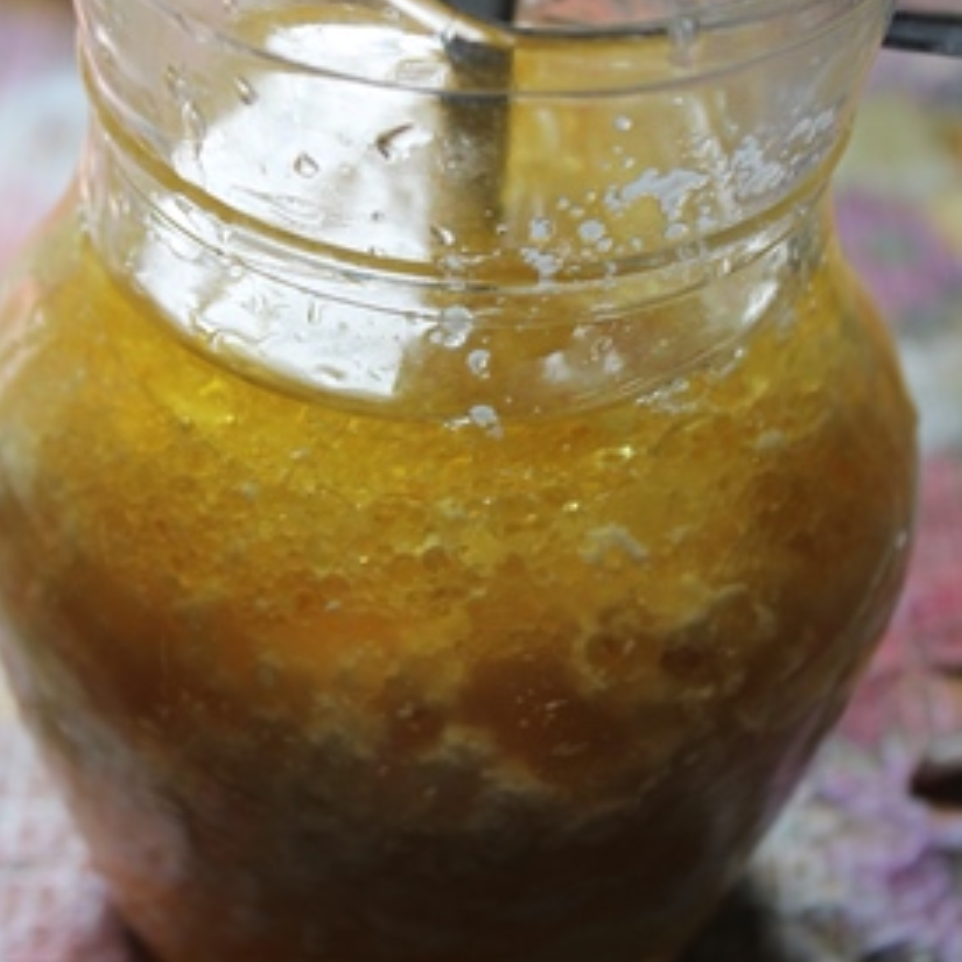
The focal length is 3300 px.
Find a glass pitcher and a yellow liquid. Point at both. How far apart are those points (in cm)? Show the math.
Glass pitcher: at (439, 330), depth ≈ 38.8 cm
Yellow liquid: at (421, 648), depth ≈ 38.5 cm
Gap in the image plane ≈ 3.7 cm
Depth gap = 38.8 - 38.5 = 0.3 cm
Distance = √(gap in the image plane² + depth gap²) = √(3.7² + 0.3²) = 3.7 cm
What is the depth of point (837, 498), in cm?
40.8
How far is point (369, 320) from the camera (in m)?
0.390
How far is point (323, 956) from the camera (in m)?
0.423
